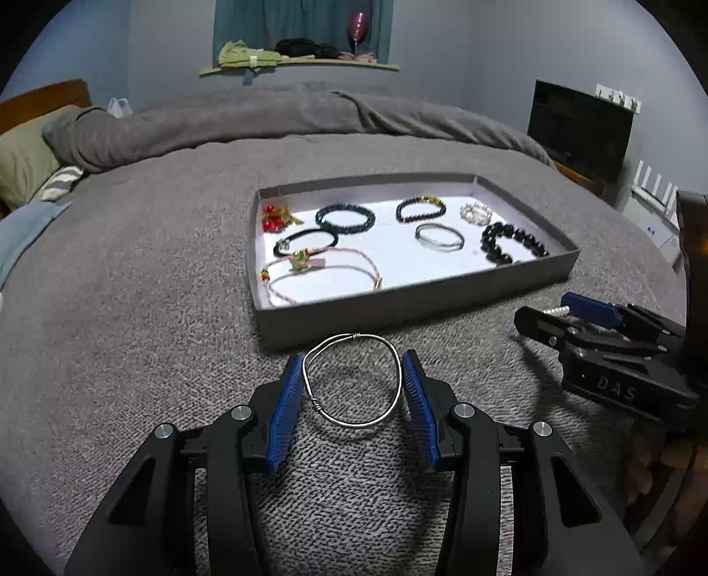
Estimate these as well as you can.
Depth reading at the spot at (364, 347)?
Looking through the camera, the spot at (364, 347) is about 16 centimeters away.
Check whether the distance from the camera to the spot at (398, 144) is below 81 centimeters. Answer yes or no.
yes
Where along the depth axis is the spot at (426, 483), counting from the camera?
In camera coordinates, the spot at (426, 483) has a depth of 10 centimeters.
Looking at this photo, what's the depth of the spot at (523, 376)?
From the lens, the spot at (523, 376) is about 14 centimeters away.
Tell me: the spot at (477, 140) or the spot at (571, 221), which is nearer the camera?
Comparing the spot at (477, 140) and the spot at (571, 221), the smaller distance from the camera belongs to the spot at (571, 221).
